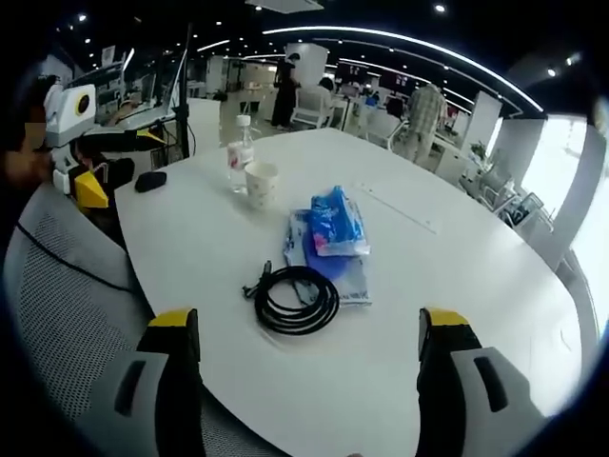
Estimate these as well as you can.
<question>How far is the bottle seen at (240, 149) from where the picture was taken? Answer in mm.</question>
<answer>Somewhere near 378 millimetres.</answer>
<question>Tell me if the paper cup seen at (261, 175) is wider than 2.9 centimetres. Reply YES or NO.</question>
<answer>YES.</answer>
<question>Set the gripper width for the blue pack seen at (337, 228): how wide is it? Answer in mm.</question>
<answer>About 92 millimetres.</answer>
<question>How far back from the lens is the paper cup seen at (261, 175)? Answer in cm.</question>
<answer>39.5 centimetres, roughly.</answer>
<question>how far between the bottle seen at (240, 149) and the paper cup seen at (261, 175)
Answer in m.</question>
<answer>It's about 0.072 metres.</answer>
